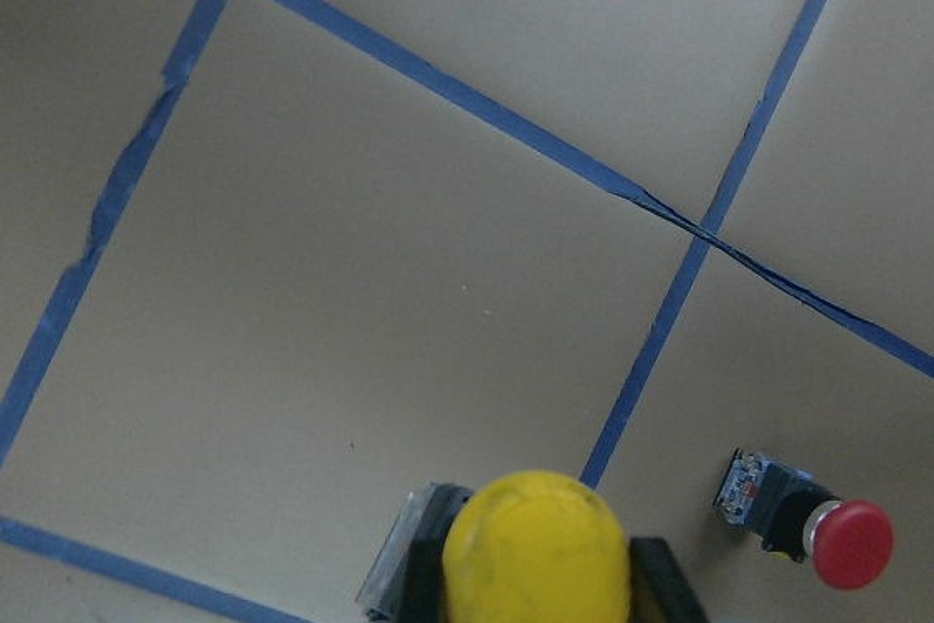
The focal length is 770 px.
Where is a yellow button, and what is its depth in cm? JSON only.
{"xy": [536, 569], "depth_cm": 12.7}
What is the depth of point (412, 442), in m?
0.34
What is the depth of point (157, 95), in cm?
29.8
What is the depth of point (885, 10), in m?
0.38
